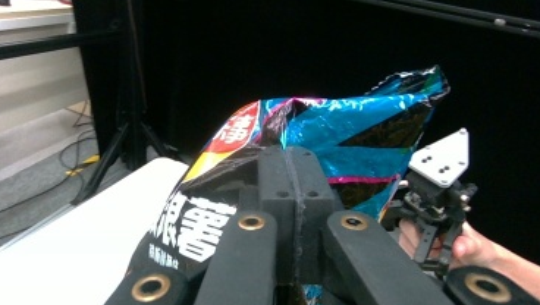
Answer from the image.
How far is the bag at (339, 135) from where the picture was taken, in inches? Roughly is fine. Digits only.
5

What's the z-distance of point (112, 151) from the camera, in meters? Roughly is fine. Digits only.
1.49

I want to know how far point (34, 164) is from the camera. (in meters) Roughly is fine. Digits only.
1.57

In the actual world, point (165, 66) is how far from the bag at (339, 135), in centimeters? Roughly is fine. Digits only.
155

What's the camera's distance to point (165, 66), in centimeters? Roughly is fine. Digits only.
153

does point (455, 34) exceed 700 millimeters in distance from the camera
Yes

